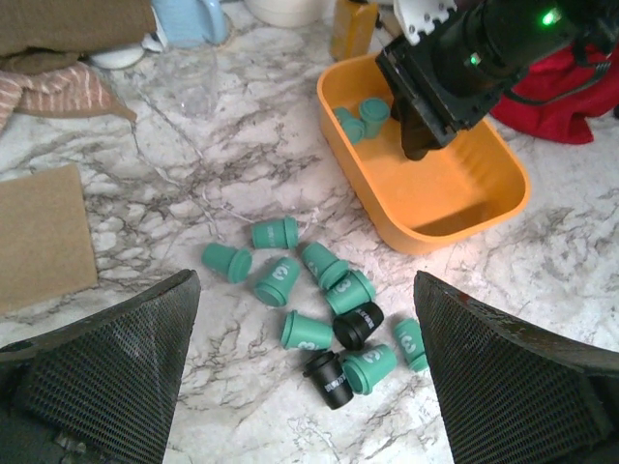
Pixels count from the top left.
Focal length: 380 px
Q1. Swiping the cardboard square away from the gripper: right or left, from the camera's view?
A1. left

Q2. Taking min over x of the image's centre point and the brown cloth at <45, 34>, which would be picked, the centre or the object?
A2. the object

Q3. Seen through the back of a slide of this image, which side holds the shallow orange plastic basket at <428, 203>, right or left?
A3. left

